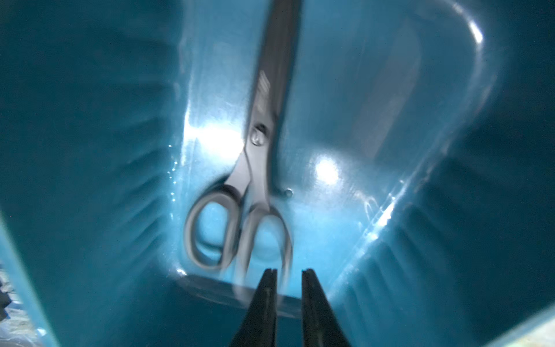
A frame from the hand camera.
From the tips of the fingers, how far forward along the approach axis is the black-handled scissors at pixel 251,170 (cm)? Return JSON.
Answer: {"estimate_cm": 3.8}
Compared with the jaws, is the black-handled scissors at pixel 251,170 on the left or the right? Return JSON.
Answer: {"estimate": "left"}
